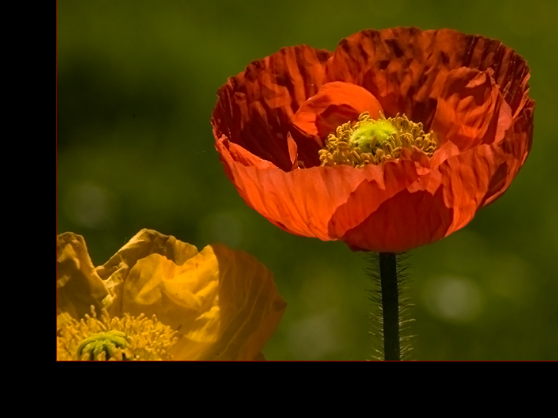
Prompt: How far from the spot at (230, 115) is the poppy petal @ (269, 100)? Use meters. Just the number.
Response: 0.017

Prompt: Along the viewing direction, how far away is the spot at (468, 176)? Use meters. Just the number.
Response: 0.324

Prompt: How far does the camera sit from the yellow poppy flower @ (163, 301)? Use meters. Just the number.
Response: 0.339

Prompt: Please report the distance between the lens and the crinkled orange petal @ (313, 191). Use meters. Just the number.
Response: 0.321

